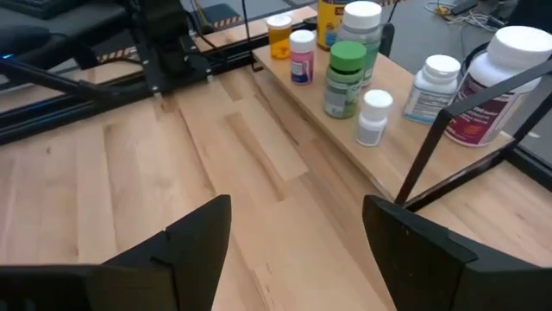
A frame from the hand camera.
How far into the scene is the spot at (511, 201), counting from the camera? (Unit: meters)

0.355

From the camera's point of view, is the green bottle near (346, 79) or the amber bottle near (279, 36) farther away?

amber bottle

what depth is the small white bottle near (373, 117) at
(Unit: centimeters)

33.6

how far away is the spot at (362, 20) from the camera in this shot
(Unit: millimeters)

371

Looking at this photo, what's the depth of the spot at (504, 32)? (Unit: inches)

11.3

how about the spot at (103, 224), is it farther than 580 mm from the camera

no

